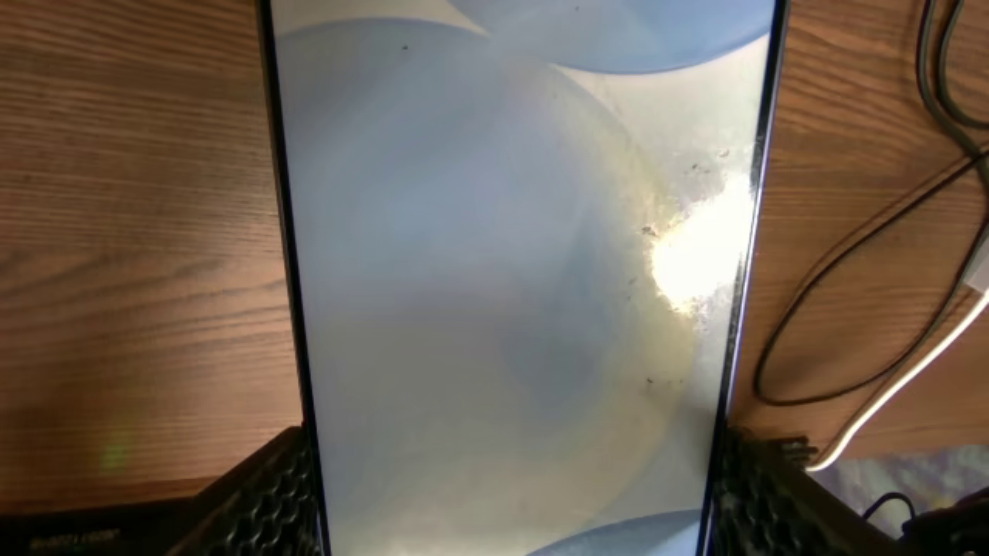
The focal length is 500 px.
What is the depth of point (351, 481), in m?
0.094
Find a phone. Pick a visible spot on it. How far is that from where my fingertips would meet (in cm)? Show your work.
Where the fingertips would meet: pixel (491, 457), depth ≈ 9.5 cm
Phone: pixel (519, 141), depth ≈ 7.6 cm
Ahead = object depth − fingertip depth = 7.6 − 9.5 = -1.9 cm
Right of the fingertips ≈ 0.5 cm
Down from the fingertips ≈ -5.5 cm
Straight-line distance = √(ahead² + right² + down²) = √((-1.9)² + 0.5² + (-5.5)²) = 5.8 cm
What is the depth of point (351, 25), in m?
0.070
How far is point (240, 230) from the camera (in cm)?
24.8
